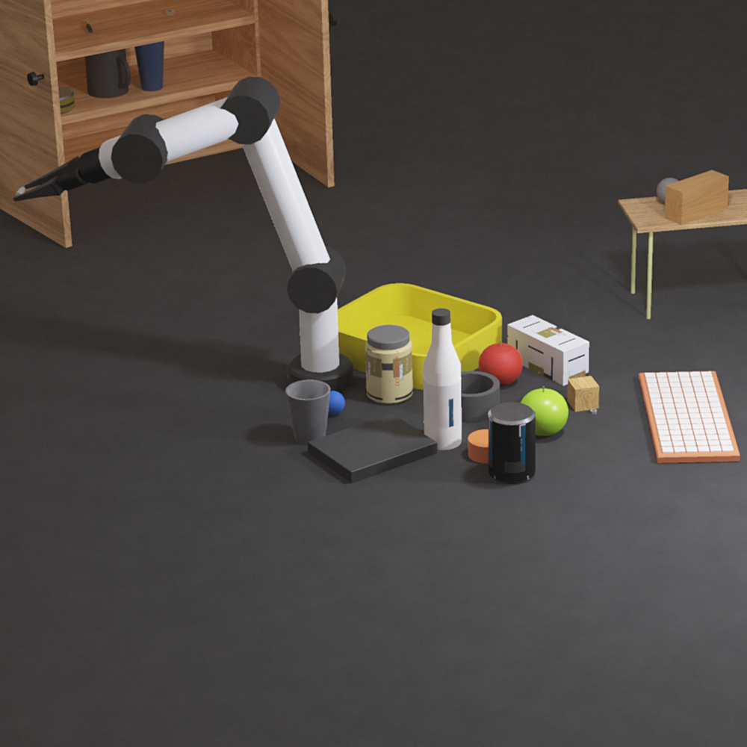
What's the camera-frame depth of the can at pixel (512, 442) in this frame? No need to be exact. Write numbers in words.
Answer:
three hundred seventy-three centimetres
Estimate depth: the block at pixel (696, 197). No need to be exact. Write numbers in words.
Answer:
four hundred twenty-two centimetres
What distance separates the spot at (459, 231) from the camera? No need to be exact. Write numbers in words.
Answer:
four hundred sixty-eight centimetres
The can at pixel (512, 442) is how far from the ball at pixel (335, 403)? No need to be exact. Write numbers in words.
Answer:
thirty-seven centimetres
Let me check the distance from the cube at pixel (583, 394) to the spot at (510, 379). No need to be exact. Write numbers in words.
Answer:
fourteen centimetres
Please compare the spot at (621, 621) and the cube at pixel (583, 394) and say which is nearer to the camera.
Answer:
the spot at (621, 621)
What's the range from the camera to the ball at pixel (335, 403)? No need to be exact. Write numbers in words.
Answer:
three hundred ninety-seven centimetres
